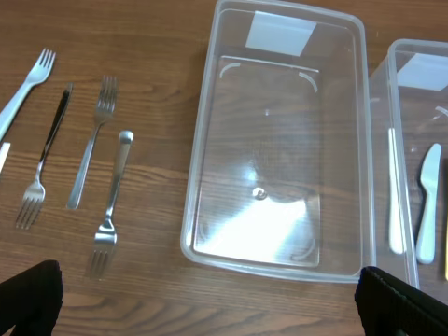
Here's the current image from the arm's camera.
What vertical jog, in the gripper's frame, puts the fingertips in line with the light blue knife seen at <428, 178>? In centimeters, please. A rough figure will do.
12 down
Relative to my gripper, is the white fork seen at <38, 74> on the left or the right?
left
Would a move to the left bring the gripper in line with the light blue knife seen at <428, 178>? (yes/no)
No.
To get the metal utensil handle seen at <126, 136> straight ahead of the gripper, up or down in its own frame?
down
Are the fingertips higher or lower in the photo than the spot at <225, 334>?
Higher.
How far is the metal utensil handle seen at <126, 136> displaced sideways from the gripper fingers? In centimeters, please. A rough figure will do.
11 left
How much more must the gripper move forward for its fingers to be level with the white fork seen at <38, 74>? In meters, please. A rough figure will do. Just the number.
0.36
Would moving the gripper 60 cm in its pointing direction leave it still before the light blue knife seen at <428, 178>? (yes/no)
No.
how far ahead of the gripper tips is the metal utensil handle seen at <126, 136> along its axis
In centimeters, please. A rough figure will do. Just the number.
31
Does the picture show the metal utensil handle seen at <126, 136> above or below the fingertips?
Above.
